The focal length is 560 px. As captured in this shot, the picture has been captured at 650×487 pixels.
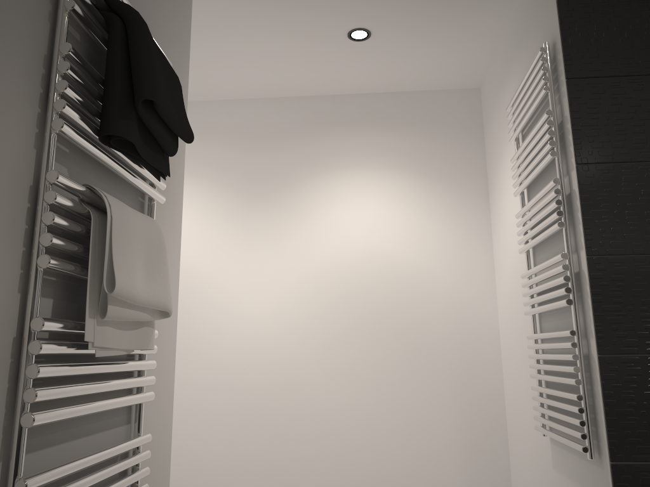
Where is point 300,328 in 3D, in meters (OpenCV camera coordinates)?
(-0.12, 0.52, 2.83)

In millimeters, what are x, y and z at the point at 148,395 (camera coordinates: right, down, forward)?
(-390, 377, 1245)

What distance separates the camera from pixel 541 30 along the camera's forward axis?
1972 millimetres

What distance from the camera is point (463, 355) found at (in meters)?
2.74

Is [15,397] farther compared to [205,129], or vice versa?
[205,129]

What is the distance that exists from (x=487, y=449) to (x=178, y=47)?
2.21 meters

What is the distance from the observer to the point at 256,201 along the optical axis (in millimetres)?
2996

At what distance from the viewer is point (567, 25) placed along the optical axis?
1.79 metres

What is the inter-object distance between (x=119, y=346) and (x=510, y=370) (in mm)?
1997

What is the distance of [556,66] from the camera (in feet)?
6.02

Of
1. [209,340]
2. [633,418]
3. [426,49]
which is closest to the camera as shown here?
[633,418]

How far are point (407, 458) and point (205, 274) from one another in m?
1.35

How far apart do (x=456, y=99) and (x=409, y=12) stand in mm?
790

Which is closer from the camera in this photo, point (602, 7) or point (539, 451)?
point (602, 7)

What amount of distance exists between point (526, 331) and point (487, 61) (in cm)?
133

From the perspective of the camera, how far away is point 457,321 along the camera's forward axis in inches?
109

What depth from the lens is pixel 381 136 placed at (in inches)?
119

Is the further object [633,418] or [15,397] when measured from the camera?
[633,418]

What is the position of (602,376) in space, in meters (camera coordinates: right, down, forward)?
(0.77, 0.42, 1.55)

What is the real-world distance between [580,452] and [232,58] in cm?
217

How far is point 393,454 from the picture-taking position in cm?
266

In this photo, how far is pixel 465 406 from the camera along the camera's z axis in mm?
2684

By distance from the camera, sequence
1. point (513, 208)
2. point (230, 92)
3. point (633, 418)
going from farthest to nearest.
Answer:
point (230, 92)
point (513, 208)
point (633, 418)
